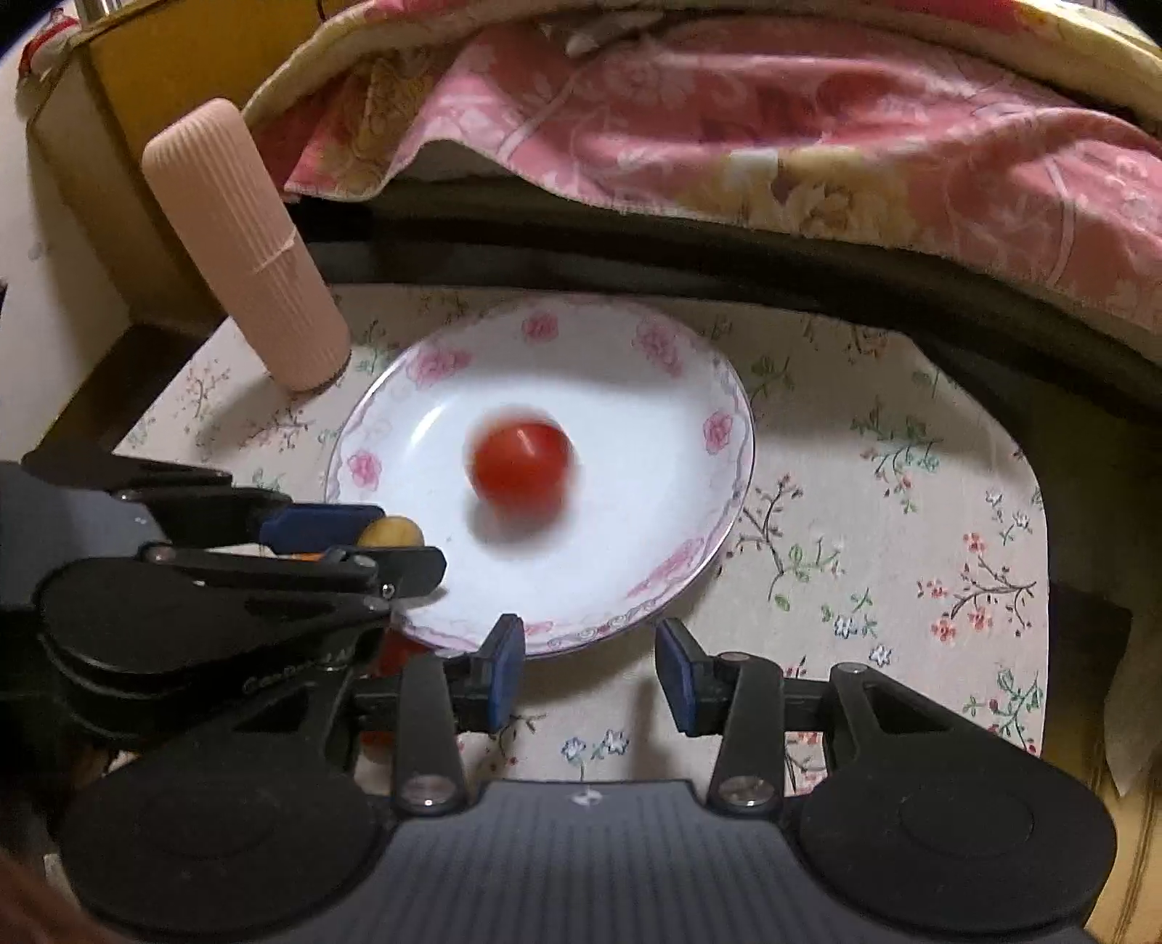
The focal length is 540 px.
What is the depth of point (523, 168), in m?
0.195
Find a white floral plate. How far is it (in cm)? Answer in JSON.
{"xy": [651, 407], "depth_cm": 24.6}
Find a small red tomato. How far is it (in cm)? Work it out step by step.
Position in the image: (522, 460)
Opposite edges: (470, 463), (569, 469)
Apparent span = √((569 - 470)² + (469 - 463)²) = 99 px
Physical span ≈ 3.9 cm
Depth = focal length × physical span / apparent span = 540 × 3.9 / 99 = 21.3 cm
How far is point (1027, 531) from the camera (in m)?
0.188
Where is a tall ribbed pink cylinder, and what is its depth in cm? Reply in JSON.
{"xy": [203, 168], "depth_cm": 16.9}
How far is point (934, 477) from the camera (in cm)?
21.2
